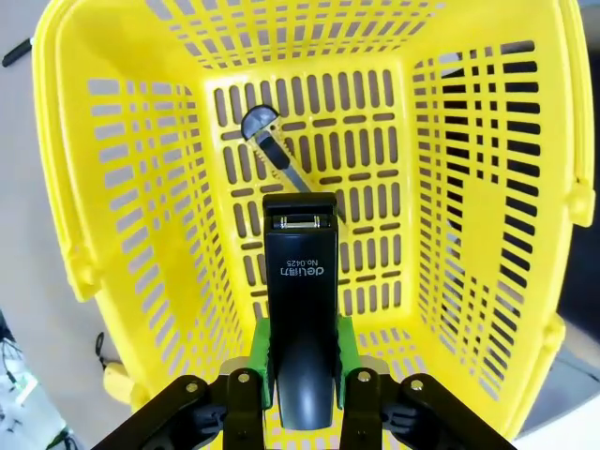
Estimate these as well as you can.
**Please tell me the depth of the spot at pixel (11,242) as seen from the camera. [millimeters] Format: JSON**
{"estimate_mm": 316}

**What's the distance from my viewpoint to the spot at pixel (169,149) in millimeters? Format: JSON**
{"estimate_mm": 217}

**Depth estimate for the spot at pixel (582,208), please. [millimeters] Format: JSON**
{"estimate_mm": 132}

